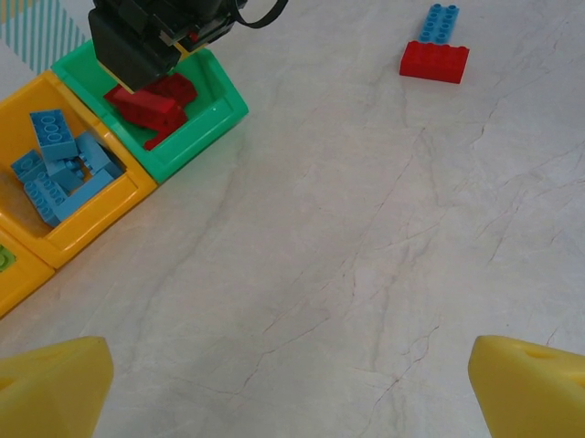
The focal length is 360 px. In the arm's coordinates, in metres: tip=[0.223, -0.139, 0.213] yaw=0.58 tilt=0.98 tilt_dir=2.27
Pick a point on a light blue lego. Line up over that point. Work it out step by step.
Light blue lego: pixel (27, 168)
Spot straight below the gripper: (335, 398)
Gap right in the picture ≈ -0.318 m
Gap up in the picture ≈ 0.231 m
Picture right, in the arm's axes = (cos(yaw), sin(yaw)) = (cos(0.58), sin(0.58)) = (0.836, 0.548)
Picture up, in the arm's axes = (-sin(yaw), cos(yaw)) = (-0.548, 0.836)
Move = gap right × picture right + gap up × picture up = -0.318 × (0.836, 0.548) + 0.231 × (-0.548, 0.836) = (-0.392, 0.019) m
New position = tip + move = (0.223, -0.139) + (-0.392, 0.019) = (-0.169, -0.120) m
Distance to move = √((-0.392)² + 0.019²) = 0.392 m
Lined up before the move (within 0.02 m)? 0.392 ≥ 0.02, so no
